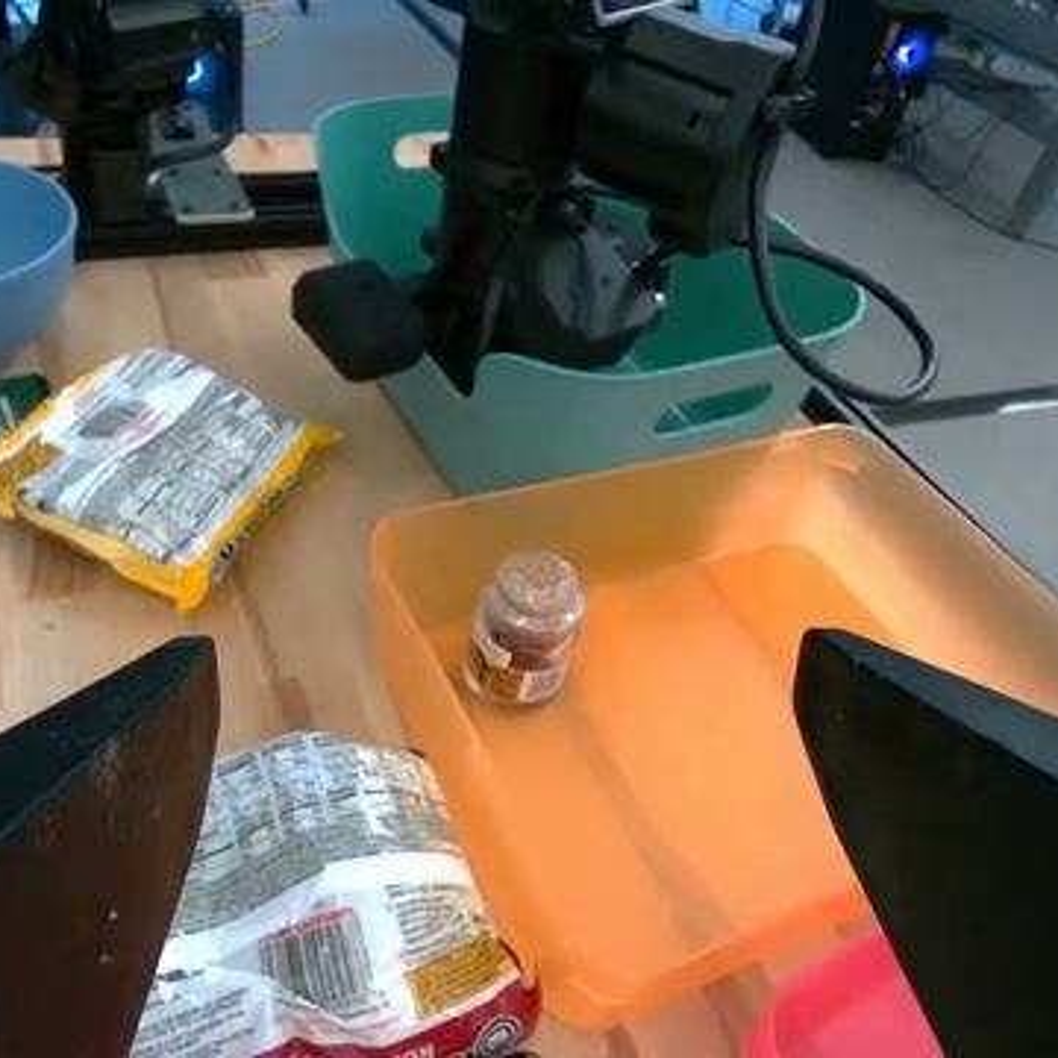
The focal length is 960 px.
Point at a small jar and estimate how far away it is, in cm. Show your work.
Location: (527, 621)
Edges: (478, 615), (574, 642)
Size in pixels = sqrt((574 - 478)**2 + (642 - 615)**2) = 100 px
Actual size ~ 3.8 cm
Depth = focal length * actual size / size in pixels = 960 * 3.8 / 100 = 36.5 cm
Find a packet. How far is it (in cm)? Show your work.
Location: (142, 468)
Edges: (38, 407), (258, 520)
Size in pixels = sqrt((258 - 38)**2 + (520 - 407)**2) = 247 px
Actual size ~ 10.8 cm
Depth = focal length * actual size / size in pixels = 960 * 10.8 / 247 = 42.0 cm
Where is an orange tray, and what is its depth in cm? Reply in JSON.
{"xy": [633, 794], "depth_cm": 36.7}
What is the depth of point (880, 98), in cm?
322.0
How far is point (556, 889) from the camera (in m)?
0.335
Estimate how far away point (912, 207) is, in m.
3.089
